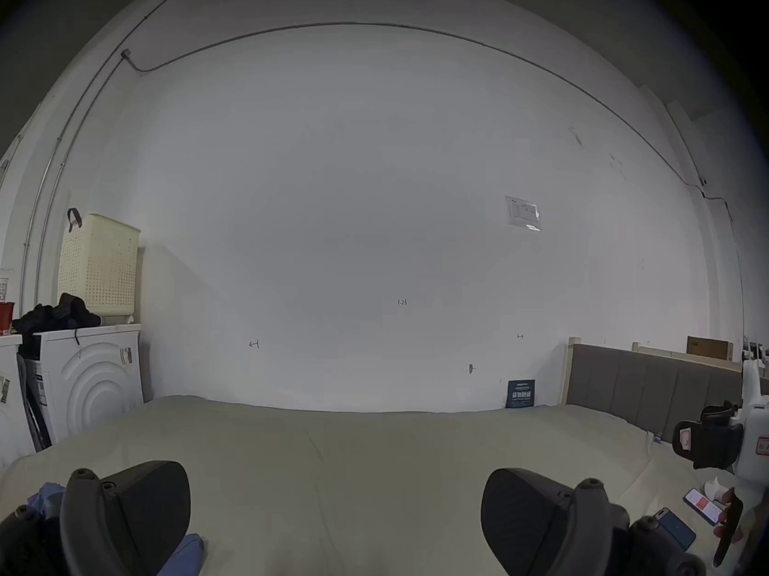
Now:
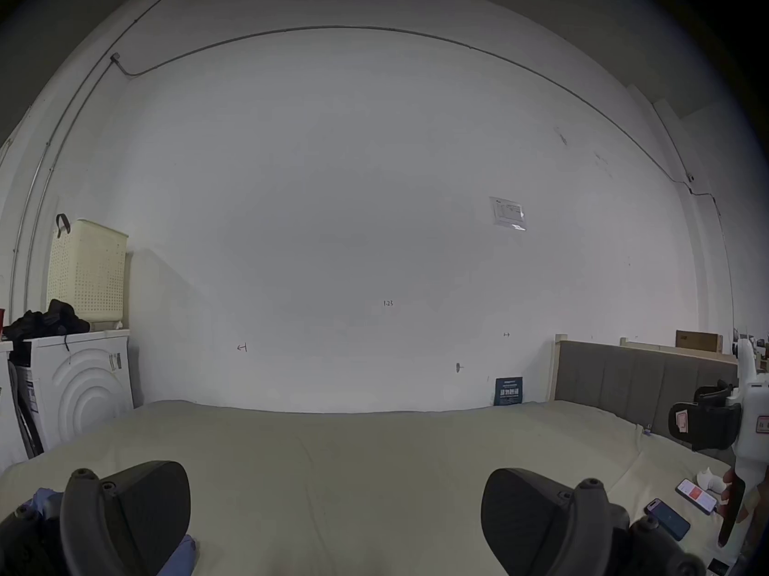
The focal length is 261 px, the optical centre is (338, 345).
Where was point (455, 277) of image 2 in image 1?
[470, 277]
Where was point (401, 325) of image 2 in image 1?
[415, 324]
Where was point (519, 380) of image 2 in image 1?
[532, 383]
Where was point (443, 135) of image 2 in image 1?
[459, 133]
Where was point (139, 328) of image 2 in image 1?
[150, 322]
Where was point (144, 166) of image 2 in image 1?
[156, 161]
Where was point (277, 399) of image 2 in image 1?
[288, 396]
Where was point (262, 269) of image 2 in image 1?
[275, 265]
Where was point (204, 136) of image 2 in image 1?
[217, 131]
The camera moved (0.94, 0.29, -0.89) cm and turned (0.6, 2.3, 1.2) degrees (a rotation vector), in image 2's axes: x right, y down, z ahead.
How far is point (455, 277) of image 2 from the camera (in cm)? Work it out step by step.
In image 1: (470, 277)
Lens distortion: too large to triangulate
Depth by eye ≈ 108.5 cm
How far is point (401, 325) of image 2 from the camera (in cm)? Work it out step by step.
In image 1: (415, 324)
Lens distortion: small
Without the rotation = (415, 324) rotated by (-0.6, -2.3, -1.2) degrees = (403, 325)
Disparity in x = 403 − 401 = 2 px, too small to triangulate
Depth by eye ≈ 110.3 cm
